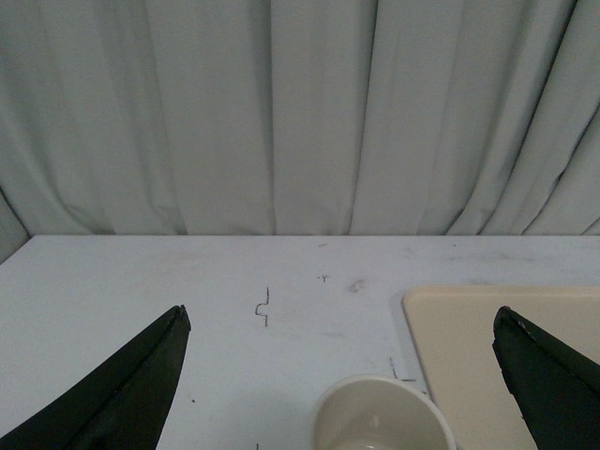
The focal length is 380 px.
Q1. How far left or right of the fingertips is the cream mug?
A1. About 57 mm to the right.

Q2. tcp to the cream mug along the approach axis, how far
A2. Something like 110 mm.

